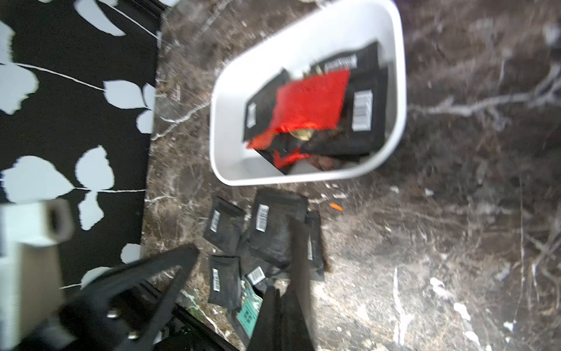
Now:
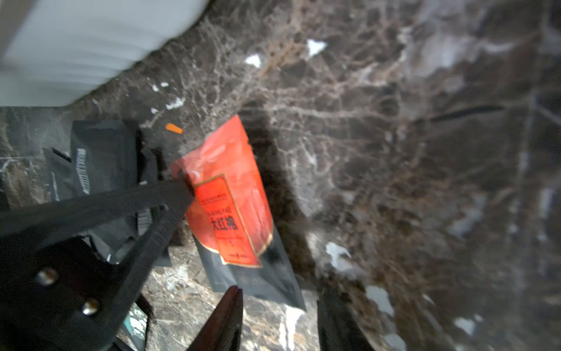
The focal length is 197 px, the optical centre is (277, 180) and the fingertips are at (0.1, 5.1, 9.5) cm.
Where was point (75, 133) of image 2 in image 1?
[260, 196]
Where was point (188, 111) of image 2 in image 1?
[349, 201]
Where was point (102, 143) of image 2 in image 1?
[283, 205]
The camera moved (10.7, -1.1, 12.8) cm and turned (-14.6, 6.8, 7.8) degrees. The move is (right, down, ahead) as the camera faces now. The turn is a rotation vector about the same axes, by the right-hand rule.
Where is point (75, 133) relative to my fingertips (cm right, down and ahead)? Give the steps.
In image 1: (260, 196)
Lens distortion: small
Corrected for the turn = (260, 196) rotated by (14.6, -6.8, -7.8) degrees = (235, 149)
Disparity in x = 235 - 75 = 160 px
Pixels from centre = 235 - 277 = -42 px
Depth = (focal length × move right - pixels from centre × move ahead) / disparity = (197 × 10.7 - (-42) × 12.8) / 160 = (2107.9 - (-537.6)) / 160 = 2645.5 / 160 = 16.5 cm
Right of the camera ≈ -17.0 cm
Down from the camera ≈ -3.7 cm
From the fingertips = (right, down, depth) - fingertips = (-17.0, -3.7, 16.5) - (0.1, 5.1, 9.5) = (-17.1, -8.8, 7.0) cm
Between the fingers? no
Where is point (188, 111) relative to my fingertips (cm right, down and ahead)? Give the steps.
In image 1: (349, 201)
Lens distortion: small
Corrected for the turn = (349, 201) rotated by (14.6, -6.8, -7.8) degrees = (323, 143)
Disparity in x = 323 - 188 = 135 px
Pixels from centre = 323 - 277 = 46 px
Depth = (focal length × move right - pixels from centre × move ahead) / disparity = (197 × 10.7 - 46 × 12.8) / 135 = (2107.9 - 588.8) / 135 = 1519.1 / 135 = 11.3 cm
Right of the camera ≈ -5.1 cm
Down from the camera ≈ -3.7 cm
From the fingertips = (right, down, depth) - fingertips = (-5.1, -3.7, 11.3) - (0.1, 5.1, 9.5) = (-5.2, -8.8, 1.8) cm
Between the fingers? no
